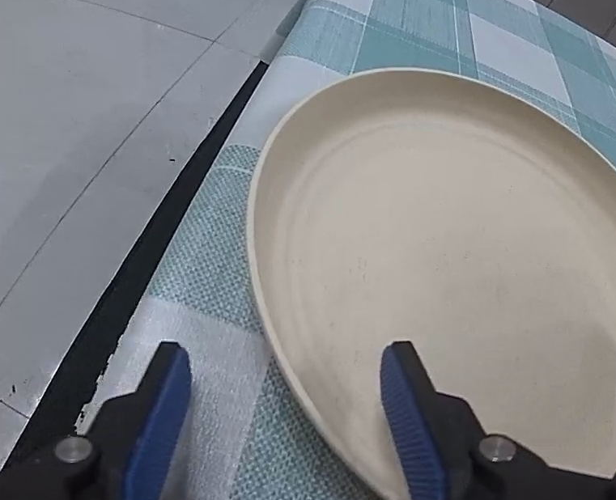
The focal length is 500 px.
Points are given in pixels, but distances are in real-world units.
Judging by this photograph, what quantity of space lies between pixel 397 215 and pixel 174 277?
0.08 metres

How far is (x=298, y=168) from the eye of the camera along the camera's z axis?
168 millimetres

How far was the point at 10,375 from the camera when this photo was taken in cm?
51.1

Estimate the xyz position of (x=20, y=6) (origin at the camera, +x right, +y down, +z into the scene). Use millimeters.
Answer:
(-663, -559, 906)

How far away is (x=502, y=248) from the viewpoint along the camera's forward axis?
0.18 meters

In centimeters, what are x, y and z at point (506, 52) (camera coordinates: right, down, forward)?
(14.0, -13.6, 30.7)

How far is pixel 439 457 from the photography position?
0.259 ft

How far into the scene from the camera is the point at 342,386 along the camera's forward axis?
137mm

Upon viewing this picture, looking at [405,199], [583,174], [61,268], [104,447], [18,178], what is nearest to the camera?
[104,447]

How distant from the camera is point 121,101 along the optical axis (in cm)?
81.1

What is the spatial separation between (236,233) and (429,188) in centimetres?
7.8

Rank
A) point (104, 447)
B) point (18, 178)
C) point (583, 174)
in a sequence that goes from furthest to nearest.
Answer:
1. point (18, 178)
2. point (583, 174)
3. point (104, 447)

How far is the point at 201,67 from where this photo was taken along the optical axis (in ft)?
3.02

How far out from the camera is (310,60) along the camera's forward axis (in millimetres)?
233

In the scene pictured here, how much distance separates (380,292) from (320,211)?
0.03 meters

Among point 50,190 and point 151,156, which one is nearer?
point 50,190

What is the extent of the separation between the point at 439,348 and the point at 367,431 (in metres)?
0.04

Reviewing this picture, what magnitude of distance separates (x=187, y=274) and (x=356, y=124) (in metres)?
0.09

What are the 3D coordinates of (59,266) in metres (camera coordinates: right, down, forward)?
(-0.334, 0.025, 0.611)

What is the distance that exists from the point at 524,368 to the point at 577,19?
4.092 feet

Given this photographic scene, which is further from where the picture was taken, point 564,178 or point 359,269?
point 564,178

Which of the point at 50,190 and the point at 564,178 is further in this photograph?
the point at 50,190

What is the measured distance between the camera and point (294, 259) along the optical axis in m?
0.15
